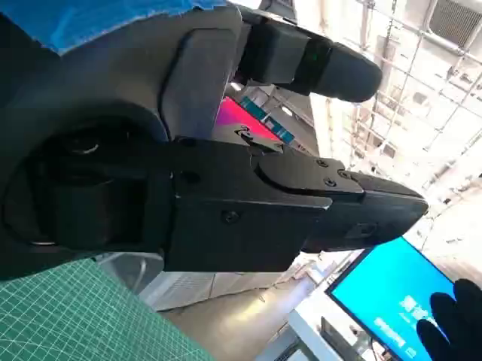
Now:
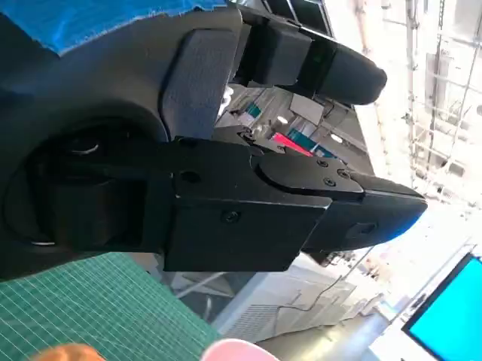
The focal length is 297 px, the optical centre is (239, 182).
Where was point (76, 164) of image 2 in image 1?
on the gripper
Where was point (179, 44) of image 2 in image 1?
on the gripper
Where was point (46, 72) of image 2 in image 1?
on the gripper
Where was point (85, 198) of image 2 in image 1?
on the gripper
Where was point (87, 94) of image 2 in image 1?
on the gripper
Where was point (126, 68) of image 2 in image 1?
on the gripper
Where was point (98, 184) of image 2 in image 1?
on the gripper
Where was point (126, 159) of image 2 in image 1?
on the gripper
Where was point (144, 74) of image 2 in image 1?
on the gripper
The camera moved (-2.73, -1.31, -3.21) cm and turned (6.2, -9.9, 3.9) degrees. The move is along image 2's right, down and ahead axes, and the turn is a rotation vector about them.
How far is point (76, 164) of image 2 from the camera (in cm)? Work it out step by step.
Same point in image 1: it moves with the camera, so can't triangulate
Depth ≈ 5.3 cm
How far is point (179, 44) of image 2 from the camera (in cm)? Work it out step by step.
Same point in image 1: it moves with the camera, so can't triangulate
Depth ≈ 6.1 cm
